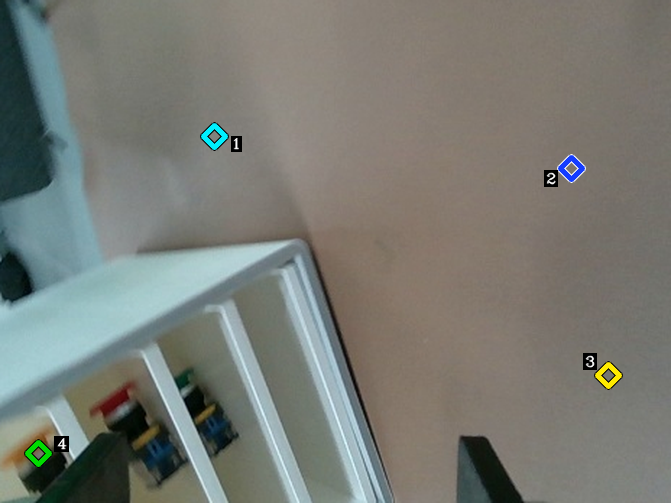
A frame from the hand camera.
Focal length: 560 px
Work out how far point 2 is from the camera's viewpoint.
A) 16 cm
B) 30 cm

B)

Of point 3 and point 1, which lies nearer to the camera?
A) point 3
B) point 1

A)

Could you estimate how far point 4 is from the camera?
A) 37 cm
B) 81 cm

A)

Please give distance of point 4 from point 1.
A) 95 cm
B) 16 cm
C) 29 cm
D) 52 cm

C)

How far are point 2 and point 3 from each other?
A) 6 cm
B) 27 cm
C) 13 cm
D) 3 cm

C)

